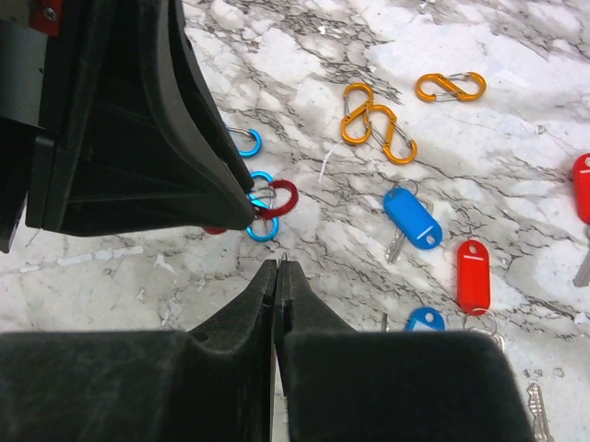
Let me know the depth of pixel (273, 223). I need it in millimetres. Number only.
252
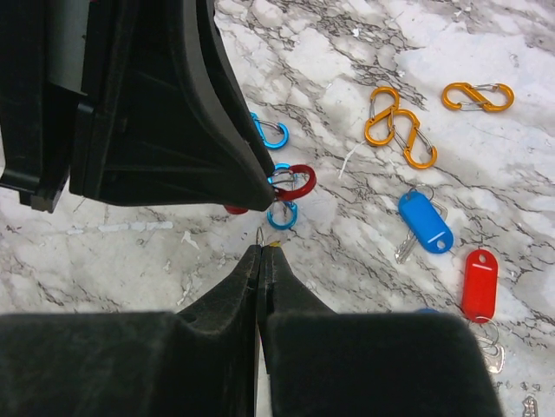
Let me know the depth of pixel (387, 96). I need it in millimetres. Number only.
273
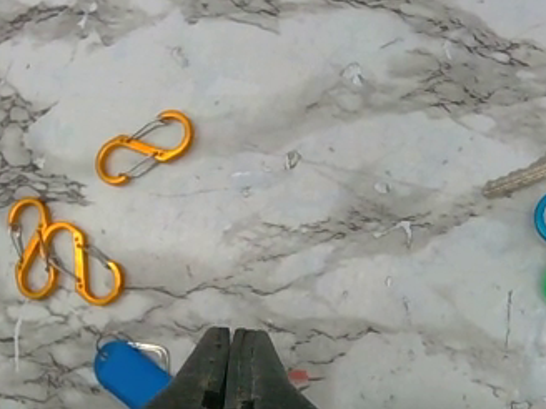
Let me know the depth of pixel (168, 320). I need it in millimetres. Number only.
291
